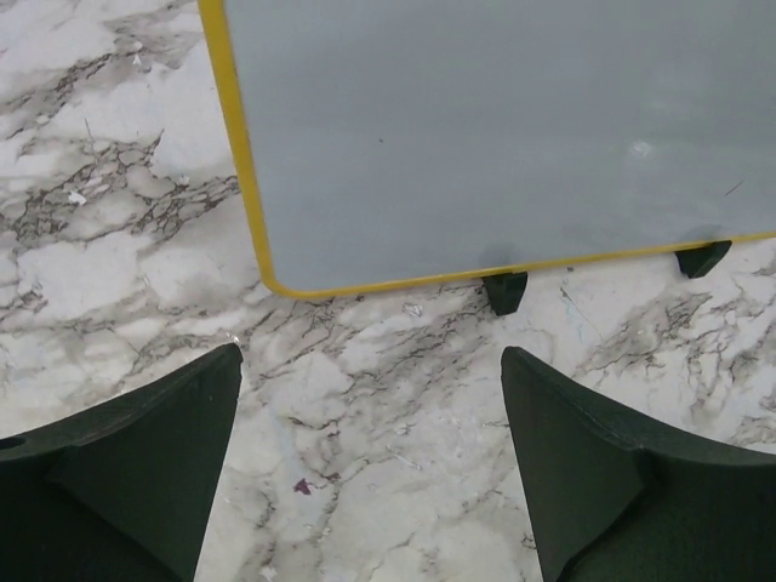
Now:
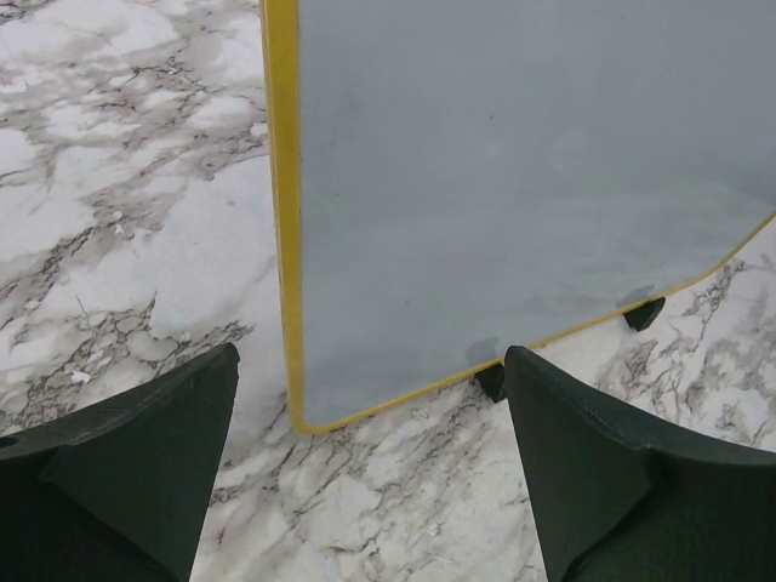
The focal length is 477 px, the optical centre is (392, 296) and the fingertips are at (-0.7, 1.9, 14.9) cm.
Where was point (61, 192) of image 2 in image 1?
[86, 12]
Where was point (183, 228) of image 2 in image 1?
[201, 70]
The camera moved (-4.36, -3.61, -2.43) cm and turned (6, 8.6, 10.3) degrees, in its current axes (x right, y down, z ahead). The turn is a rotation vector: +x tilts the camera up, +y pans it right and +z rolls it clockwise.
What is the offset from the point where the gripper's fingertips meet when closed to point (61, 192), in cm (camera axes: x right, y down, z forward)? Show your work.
Same point in image 1: (86, 12)
Lens distortion: small
With the camera's turn undone = (86, 12) rotated by (-6, -8.6, -10.3) degrees = (-53, 114)
Shift in x = -53 - 61 = -114 px
Pixels from centre = -53 - 392 = -445 px
Depth = (focal length * move right - pixels from centre * move ahead) / shift = (477 * (-4.36) - (-445) * (-2.43)) / (-114) = (-2079.72 - 1081.35) / (-114) = -3161.07 / (-114) = 27.7 cm
Right of the camera: about -19.5 cm
Down from the camera: about -6.2 cm
From the fingertips = (right, down, depth) - fingertips = (-19.5, -6.2, 27.7) - (-0.7, 1.9, 14.9) = (-18.8, -8.1, 12.8) cm
Between the fingers? no
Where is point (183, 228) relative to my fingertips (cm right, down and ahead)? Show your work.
Same point in image 1: (201, 70)
Lens distortion: small
With the camera's turn undone = (201, 70) rotated by (-6, -8.6, -10.3) degrees = (87, 158)
Shift in x = 87 - 183 = -96 px
Pixels from centre = 87 - 392 = -305 px
Depth = (focal length * move right - pixels from centre * move ahead) / shift = (477 * (-4.36) - (-305) * (-2.43)) / (-96) = (-2079.72 - 741.15) / (-96) = -2820.87 / (-96) = 29.4 cm
Right of the camera = (x - centre x) * depth / focal length = (183 - 392) * 29.4 / 477 = -12.9 cm
Down from the camera = (y - centre y) * depth / focal length = (228 - 296) * 29.4 / 477 = -4.2 cm
From the fingertips = (right, down, depth) - fingertips = (-12.9, -4.2, 29.4) - (-0.7, 1.9, 14.9) = (-12.2, -6.1, 14.5) cm
Between the fingers? no
